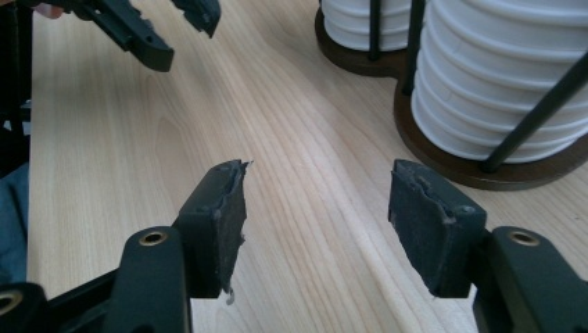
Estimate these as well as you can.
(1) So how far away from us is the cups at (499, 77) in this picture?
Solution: ~109 mm
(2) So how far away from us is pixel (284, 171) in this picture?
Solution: ~198 mm
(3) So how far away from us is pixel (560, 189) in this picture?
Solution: ~154 mm
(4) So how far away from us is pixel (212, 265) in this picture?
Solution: ~70 mm
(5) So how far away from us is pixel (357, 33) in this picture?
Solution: ~198 mm
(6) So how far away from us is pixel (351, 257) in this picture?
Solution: ~163 mm
